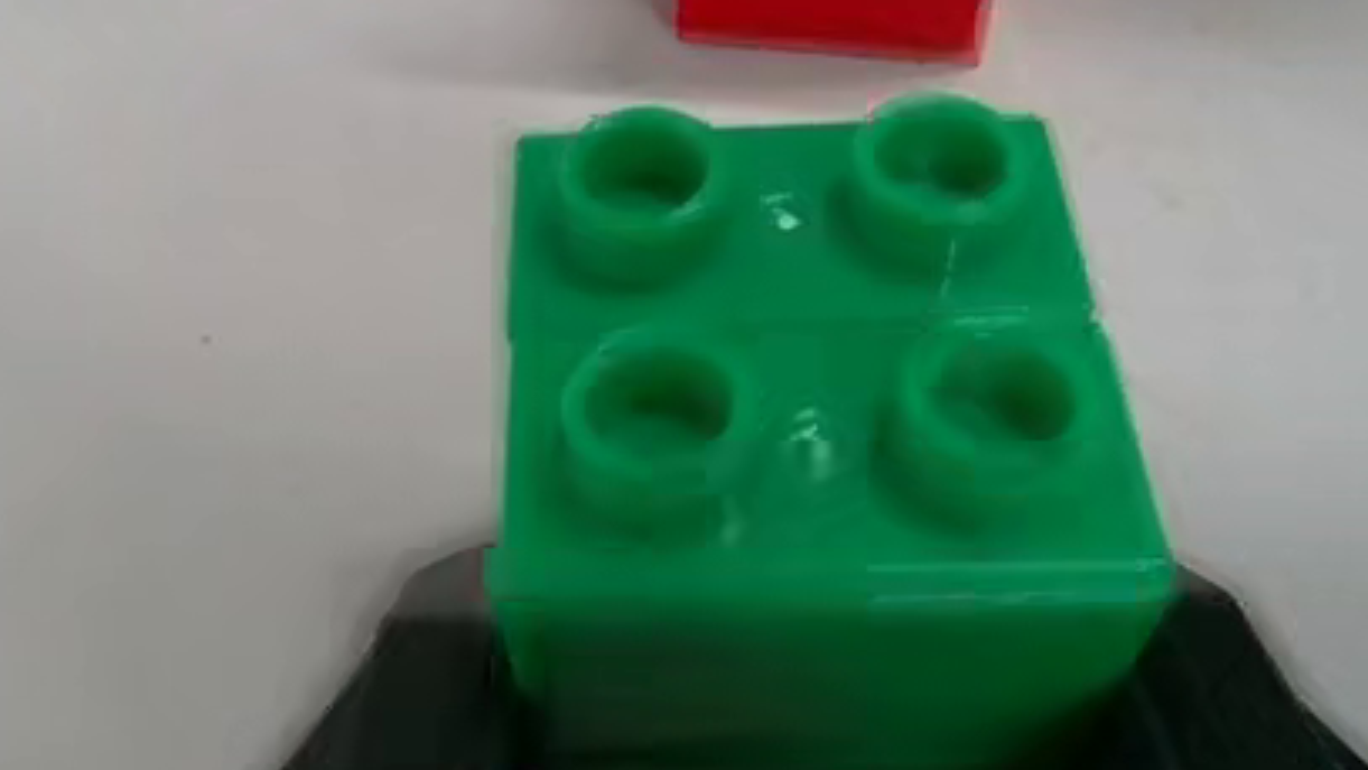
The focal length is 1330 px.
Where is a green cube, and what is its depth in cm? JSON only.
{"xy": [828, 559], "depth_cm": 6.8}
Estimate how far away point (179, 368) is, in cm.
12.0
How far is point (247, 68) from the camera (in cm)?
14.2
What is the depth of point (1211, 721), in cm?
7.1
